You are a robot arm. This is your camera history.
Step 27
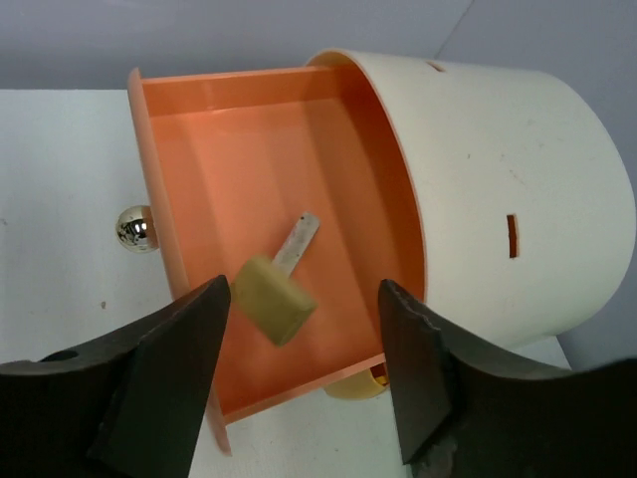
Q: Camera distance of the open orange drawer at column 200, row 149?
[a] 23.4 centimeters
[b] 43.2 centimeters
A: a
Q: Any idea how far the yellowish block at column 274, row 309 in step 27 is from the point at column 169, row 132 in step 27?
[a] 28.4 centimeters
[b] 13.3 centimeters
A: b
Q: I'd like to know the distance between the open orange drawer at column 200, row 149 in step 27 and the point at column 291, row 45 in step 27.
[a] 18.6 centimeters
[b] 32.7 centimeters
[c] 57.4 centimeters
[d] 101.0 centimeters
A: b
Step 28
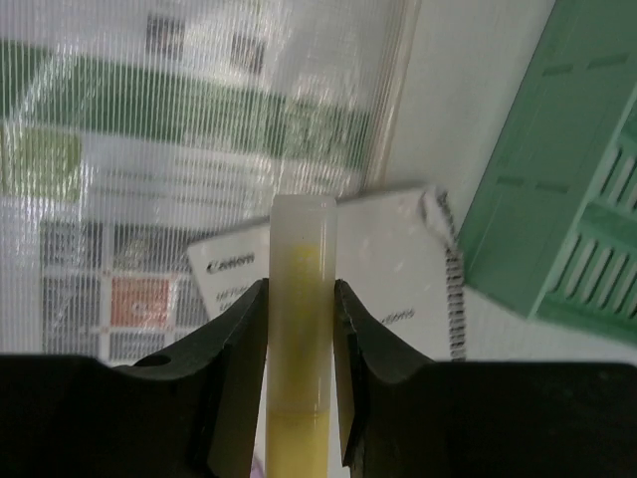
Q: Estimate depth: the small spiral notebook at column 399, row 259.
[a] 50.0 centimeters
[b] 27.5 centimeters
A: b
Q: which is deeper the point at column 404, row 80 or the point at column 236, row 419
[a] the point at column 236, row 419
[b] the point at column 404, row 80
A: b
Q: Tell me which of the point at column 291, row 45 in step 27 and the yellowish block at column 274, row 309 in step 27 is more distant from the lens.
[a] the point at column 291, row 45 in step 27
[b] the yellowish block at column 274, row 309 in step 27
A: a
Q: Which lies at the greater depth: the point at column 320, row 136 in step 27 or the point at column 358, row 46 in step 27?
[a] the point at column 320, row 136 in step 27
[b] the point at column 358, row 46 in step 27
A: b
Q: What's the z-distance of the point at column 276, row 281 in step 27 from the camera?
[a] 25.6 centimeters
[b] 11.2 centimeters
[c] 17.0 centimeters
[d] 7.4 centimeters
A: c
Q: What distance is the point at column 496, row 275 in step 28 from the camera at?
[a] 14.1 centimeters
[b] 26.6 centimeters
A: b
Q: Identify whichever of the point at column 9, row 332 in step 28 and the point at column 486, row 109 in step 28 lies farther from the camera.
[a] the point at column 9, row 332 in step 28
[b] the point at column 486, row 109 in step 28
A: b
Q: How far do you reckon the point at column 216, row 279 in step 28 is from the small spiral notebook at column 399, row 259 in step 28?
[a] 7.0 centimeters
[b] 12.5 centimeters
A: b
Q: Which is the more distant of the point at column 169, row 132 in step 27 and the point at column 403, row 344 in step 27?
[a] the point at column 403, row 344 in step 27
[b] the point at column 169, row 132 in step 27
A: b
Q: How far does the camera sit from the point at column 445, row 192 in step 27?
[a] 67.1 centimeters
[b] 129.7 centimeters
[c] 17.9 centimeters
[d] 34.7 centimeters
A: c
